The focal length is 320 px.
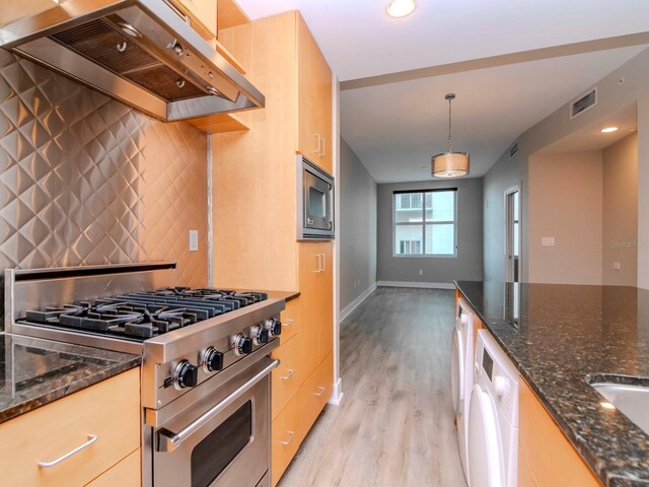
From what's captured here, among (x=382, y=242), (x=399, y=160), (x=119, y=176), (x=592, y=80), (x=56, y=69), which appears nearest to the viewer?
(x=56, y=69)

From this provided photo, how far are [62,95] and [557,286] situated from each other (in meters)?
2.71

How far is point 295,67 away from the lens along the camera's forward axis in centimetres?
174

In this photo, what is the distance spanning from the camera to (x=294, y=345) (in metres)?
1.63

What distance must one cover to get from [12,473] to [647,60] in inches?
153

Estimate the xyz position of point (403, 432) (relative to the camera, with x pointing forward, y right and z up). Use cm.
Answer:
(196, 48, -115)

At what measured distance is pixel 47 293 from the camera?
1.12 meters

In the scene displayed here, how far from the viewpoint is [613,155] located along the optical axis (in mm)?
3816

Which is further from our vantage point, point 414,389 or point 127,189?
point 414,389

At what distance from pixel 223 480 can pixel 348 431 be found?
3.52ft

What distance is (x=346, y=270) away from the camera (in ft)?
16.4

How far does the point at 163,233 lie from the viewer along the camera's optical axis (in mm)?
1620

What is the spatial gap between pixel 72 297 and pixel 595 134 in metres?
4.56

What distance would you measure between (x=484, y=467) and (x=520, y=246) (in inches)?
173

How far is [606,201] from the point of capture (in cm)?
397

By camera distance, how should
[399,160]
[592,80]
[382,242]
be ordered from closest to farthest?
[592,80]
[399,160]
[382,242]

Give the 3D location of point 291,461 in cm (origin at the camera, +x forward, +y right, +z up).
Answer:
(167, -17, -113)

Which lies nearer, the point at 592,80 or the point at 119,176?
the point at 119,176

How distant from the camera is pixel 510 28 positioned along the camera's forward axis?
1.84 metres

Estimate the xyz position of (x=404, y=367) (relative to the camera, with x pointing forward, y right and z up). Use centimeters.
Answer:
(294, 73, -114)

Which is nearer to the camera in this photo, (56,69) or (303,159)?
(56,69)

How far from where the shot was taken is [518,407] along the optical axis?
30.1 inches

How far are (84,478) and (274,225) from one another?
1.26m
